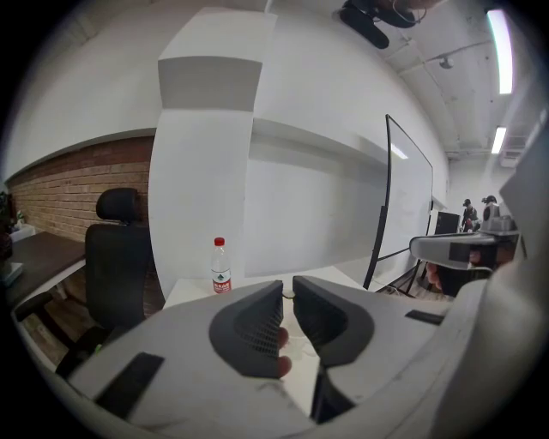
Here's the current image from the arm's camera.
> Under 1000 mm from the camera, pixel (219,208)? Format: JSON
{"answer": true}
> What is the distance between pixel (182,279) and pixel (216,275), measured point to point, in mm? Format: JSON
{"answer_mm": 232}
> How far does the camera sit from pixel (325,112), in mm? Format: JSON
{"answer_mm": 555}
> So how far away from us is pixel (244,285) in this picture, in mm? Format: JSON
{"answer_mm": 480}
> Determine the distance from pixel (274,261) to pixel (310,211). Give it in mm. Format: JSON
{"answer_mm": 375}
